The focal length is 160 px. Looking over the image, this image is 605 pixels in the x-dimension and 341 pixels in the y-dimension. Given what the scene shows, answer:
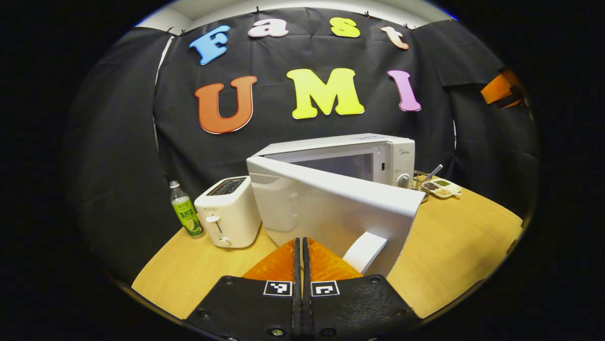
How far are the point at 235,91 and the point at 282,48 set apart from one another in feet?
1.159

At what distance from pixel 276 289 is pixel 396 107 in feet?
2.979

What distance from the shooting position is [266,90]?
632 millimetres

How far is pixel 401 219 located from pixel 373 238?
3.2 centimetres

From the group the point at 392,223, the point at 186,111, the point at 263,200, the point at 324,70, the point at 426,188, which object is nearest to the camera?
the point at 392,223

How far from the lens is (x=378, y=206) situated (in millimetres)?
110

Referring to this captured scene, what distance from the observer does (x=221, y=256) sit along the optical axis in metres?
0.311

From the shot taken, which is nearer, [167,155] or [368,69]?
[167,155]

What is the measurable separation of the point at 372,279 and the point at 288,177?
0.523 ft

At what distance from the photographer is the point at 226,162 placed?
0.659m

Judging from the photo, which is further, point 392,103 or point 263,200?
point 392,103

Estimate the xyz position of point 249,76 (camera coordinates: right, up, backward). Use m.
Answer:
(-0.248, 0.489, -0.598)

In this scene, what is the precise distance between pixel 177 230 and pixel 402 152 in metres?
1.010

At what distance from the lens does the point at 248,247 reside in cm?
35.3

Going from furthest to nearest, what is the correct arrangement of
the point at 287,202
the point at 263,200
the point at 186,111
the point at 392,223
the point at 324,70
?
1. the point at 324,70
2. the point at 186,111
3. the point at 263,200
4. the point at 287,202
5. the point at 392,223

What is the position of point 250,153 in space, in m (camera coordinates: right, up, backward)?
(-0.229, 0.083, -0.675)

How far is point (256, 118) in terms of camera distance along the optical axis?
0.651 metres

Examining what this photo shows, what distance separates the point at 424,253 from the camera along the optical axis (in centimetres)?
22.8

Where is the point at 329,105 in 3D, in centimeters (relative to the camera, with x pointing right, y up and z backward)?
(12.5, 34.2, -68.6)

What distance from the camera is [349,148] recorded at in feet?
1.141

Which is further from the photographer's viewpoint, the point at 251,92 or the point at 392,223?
the point at 251,92

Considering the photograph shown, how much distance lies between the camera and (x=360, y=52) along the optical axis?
0.623 m

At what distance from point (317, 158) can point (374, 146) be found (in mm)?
144
